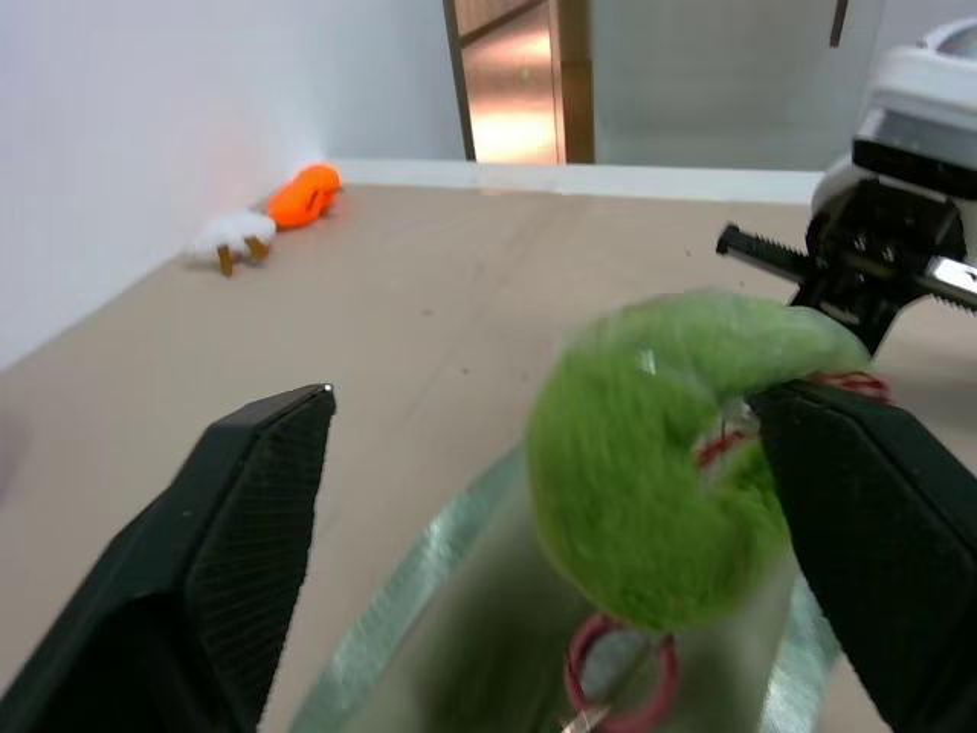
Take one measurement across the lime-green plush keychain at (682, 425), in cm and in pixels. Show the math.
Physical size ≈ 6.1 cm
Edges: (601, 608), (740, 295)
Size in the image = √((740 − 601)² + (608 − 295)²) = 342 px
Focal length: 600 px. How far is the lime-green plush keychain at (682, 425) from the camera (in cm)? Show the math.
Depth = focal length × physical size / size in the image = 600 × 6.1 / 342 = 10.7 cm
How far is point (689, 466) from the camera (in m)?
0.102
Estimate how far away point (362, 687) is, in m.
0.241
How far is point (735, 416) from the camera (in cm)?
10.3
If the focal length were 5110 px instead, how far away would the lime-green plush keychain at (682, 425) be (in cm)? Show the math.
Depth = focal length × physical size / size in the image = 5110 × 6.1 / 342 = 91.1 cm
